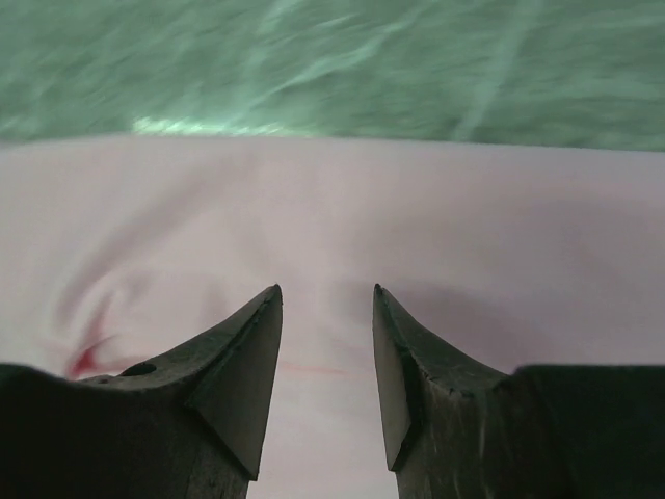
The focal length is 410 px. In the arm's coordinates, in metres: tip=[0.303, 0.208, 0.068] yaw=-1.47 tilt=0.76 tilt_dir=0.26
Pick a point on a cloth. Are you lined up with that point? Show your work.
Cloth: at (523, 252)
Spot straight below the gripper: (348, 270)
Offset right in the image ≈ 0.084 m
Offset up in the image ≈ 0.011 m
Image right, in the arm's axes = (cos(yaw), sin(yaw)) = (cos(-1.47), sin(-1.47)) = (0.101, -0.995)
Image up, in the arm's axes = (-sin(yaw), cos(yaw)) = (0.995, 0.101)
Move = offset right · image right + offset up · image up = 0.084 · (0.101, -0.995) + 0.011 · (0.995, 0.101) = (0.019, -0.082) m
Goal = tip + move = (0.303, 0.208) + (0.019, -0.082) = (0.322, 0.126) m
Distance to move = √(0.019² + (-0.082)²) = 0.084 m
Lined up (within 0.02 m)? 0.084 ≥ 0.02, so no
